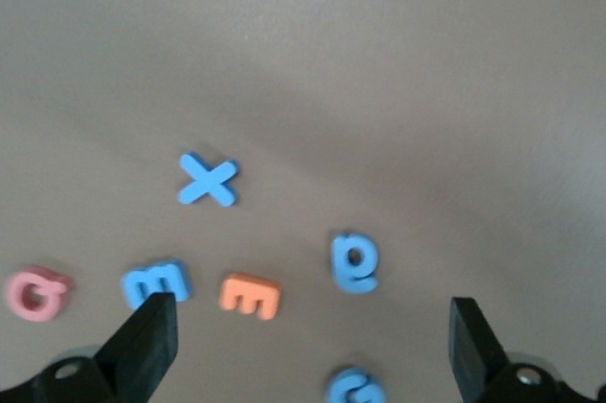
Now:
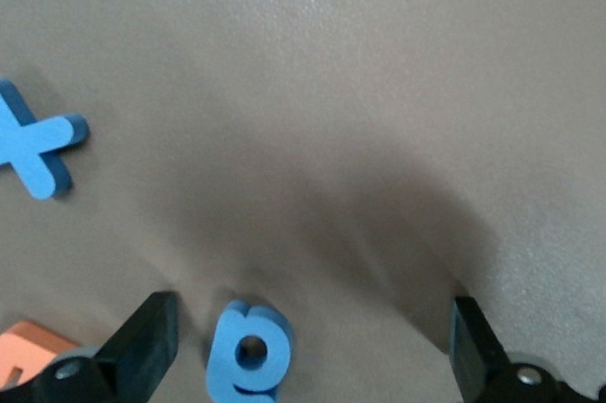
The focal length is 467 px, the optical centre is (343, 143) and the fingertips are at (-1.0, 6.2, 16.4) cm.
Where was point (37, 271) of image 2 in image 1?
[234, 245]
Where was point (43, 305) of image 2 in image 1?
[241, 261]
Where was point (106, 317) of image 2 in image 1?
[273, 262]
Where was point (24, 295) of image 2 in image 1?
[230, 258]
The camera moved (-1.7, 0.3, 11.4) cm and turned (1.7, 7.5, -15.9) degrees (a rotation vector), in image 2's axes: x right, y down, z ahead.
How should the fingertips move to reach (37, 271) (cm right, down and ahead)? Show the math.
In image 1: (234, 245)
Lens distortion: small
Without the rotation = (234, 245) rotated by (-1.7, -7.5, 15.9) degrees = (140, 220)
Disparity in x = 140 - 37 = 103 px
Pixels from centre = 140 - 343 = -203 px
Depth = (focal length · move right - pixels from centre · move ahead) / disparity = (467 · (-1.7) - (-203) · 11.4) / 103 = (-793.9 - (-2314.2)) / 103 = 1520.3 / 103 = 14.8 cm
Right of the camera = (x - centre x) · depth / focal length = (37 - 343) · 14.8 / 467 = -9.7 cm
Down from the camera = (y - centre y) · depth / focal length = (271 - 143) · 14.8 / 467 = 4.1 cm
Offset = (right, down, depth) - fingertips = (-9.7, 4.1, 14.8) - (-1.0, 6.2, 16.4) = (-8.7, -2.1, -1.6) cm
Between the fingers? no
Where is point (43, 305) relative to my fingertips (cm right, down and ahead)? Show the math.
In image 1: (241, 261)
Lens distortion: small
Without the rotation = (241, 261) rotated by (-1.7, -7.5, 15.9) degrees = (142, 238)
Disparity in x = 142 - 43 = 99 px
Pixels from centre = 142 - 343 = -201 px
Depth = (focal length · move right - pixels from centre · move ahead) / disparity = (467 · (-1.7) - (-201) · 11.4) / 99 = (-793.9 - (-2291.4)) / 99 = 1497.5 / 99 = 15.1 cm
Right of the camera ≈ -9.8 cm
Down from the camera ≈ 5.4 cm
Offset = (right, down, depth) - fingertips = (-9.8, 5.4, 15.1) - (-1.0, 6.2, 16.4) = (-8.8, -0.8, -1.3) cm
Between the fingers? no
